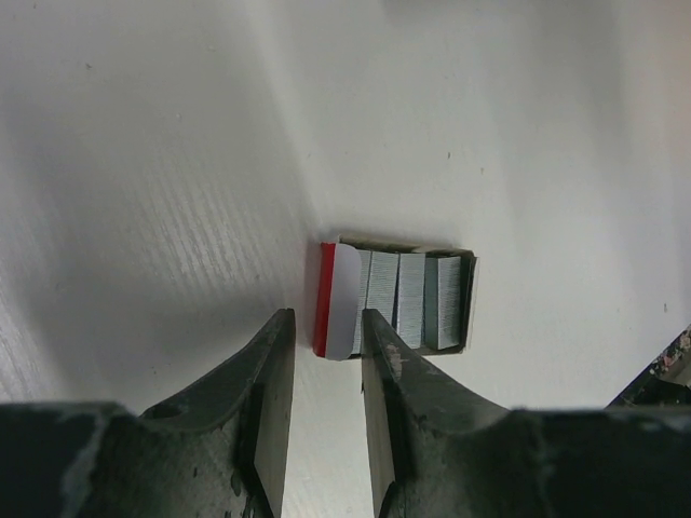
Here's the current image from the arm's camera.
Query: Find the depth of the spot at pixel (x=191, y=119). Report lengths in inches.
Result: 5.3 inches.
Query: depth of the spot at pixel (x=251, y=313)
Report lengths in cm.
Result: 14.8 centimetres.
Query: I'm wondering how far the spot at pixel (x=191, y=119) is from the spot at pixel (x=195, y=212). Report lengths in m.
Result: 0.027 metres.
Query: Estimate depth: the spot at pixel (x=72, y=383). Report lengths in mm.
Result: 121 millimetres.
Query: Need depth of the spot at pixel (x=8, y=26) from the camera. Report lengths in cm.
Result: 10.8 centimetres.
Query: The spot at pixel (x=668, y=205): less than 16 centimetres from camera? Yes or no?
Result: No.
